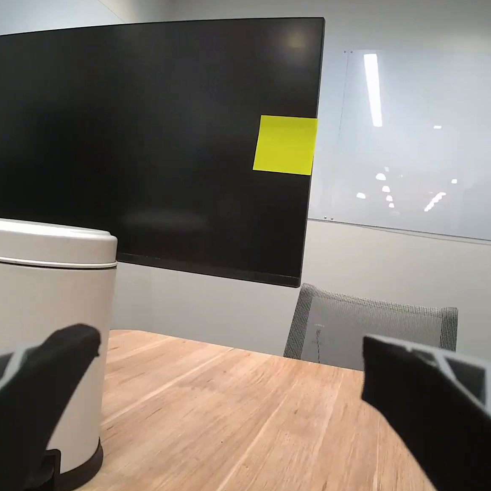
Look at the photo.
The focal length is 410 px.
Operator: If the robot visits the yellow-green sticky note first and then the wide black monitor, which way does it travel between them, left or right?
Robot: left
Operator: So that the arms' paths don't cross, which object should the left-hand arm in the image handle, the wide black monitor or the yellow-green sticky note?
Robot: the wide black monitor
